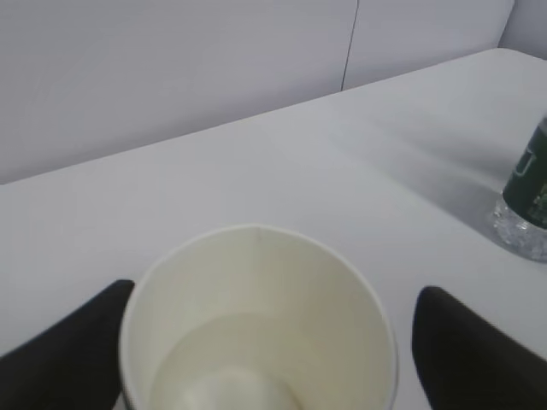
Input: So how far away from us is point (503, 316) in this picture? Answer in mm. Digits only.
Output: 228
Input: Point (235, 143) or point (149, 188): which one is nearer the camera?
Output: point (149, 188)
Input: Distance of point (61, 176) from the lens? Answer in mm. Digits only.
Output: 294
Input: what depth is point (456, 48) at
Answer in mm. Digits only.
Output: 629
